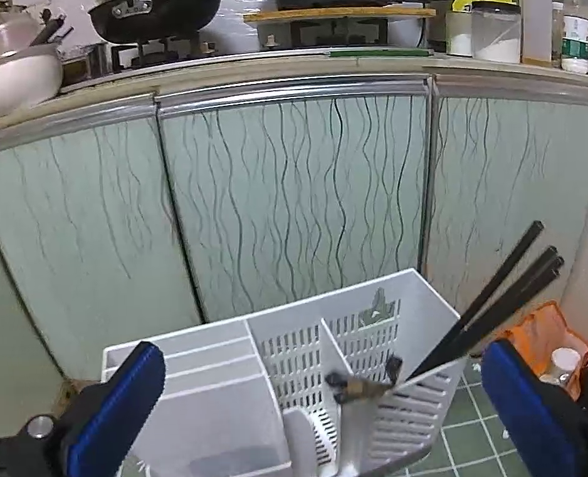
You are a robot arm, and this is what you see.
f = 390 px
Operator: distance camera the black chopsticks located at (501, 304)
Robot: 210 mm
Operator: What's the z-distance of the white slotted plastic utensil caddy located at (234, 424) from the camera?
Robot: 221 mm
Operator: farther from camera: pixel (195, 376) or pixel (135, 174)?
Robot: pixel (135, 174)
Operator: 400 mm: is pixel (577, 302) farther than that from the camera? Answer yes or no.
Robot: yes
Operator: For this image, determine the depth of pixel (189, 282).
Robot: 731 mm
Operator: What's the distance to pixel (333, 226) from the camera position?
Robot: 689 mm
